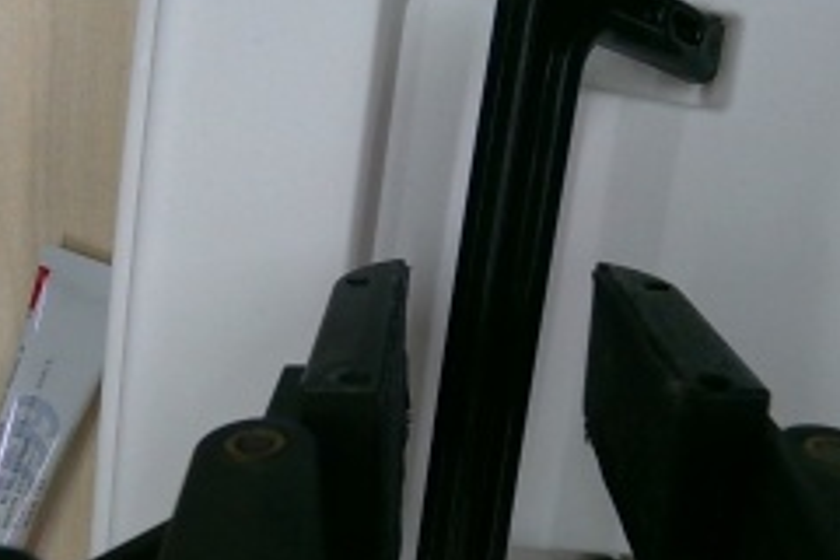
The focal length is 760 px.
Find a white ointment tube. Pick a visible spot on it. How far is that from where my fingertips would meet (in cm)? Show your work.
Where the fingertips would meet: pixel (482, 324), depth ≈ 11.2 cm
White ointment tube: pixel (61, 355), depth ≈ 24.3 cm
Ahead = object depth − fingertip depth = 24.3 − 11.2 = 13.1 cm
Right of the fingertips ≈ -12.4 cm
Down from the fingertips ≈ 2.0 cm
Distance = √(ahead² + right² + down²) = √(13.1² + (-12.4)² + 2.0²) = 18.1 cm
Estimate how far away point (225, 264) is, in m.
0.12
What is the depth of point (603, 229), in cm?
12.7
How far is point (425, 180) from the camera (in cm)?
12.3
